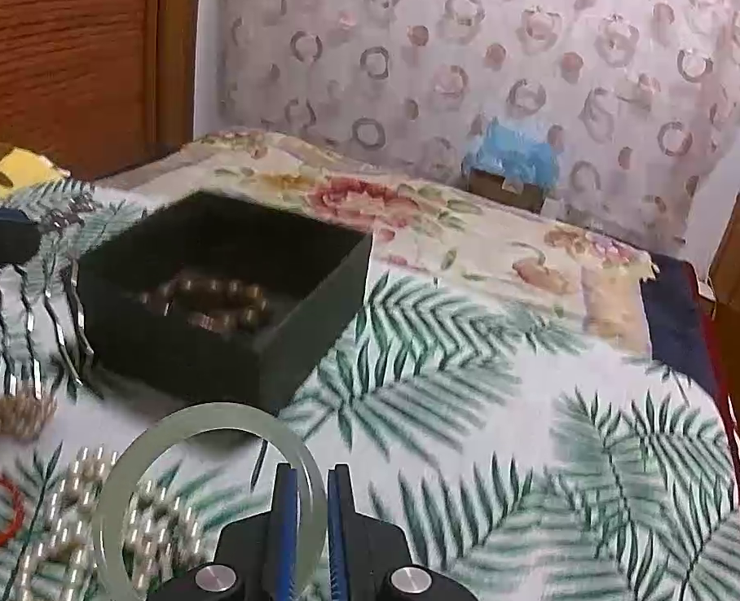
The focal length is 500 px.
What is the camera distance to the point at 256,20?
2.00 meters

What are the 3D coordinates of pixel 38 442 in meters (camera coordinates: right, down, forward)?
(-0.160, 0.066, 0.198)

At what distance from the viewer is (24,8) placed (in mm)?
745

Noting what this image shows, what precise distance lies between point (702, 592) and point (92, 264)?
36.6 centimetres

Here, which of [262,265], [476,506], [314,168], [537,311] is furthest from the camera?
[314,168]

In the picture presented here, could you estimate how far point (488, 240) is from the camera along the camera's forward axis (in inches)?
46.62

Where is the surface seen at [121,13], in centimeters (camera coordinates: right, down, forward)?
(-60.8, -77.0, 103.1)

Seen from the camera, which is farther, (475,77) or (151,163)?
(475,77)

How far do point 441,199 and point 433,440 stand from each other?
3.778 ft

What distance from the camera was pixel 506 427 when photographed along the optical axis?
0.847 feet

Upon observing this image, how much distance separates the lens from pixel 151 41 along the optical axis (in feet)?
3.87

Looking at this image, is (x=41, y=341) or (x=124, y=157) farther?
(x=124, y=157)

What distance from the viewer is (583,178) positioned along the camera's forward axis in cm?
190.9

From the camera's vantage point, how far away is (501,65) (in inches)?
72.41

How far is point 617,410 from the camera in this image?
0.28 metres

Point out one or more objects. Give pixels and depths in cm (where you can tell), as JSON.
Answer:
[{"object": "leaf-print cloth", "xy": [519, 395], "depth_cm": 28.2}, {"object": "pale jade bangle", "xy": [147, 454]}, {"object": "black box", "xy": [234, 346], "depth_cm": 20.0}, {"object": "patterned curtain", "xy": [478, 20], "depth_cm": 177.0}]

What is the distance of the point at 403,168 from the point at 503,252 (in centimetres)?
112.8

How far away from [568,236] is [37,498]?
132.1 centimetres
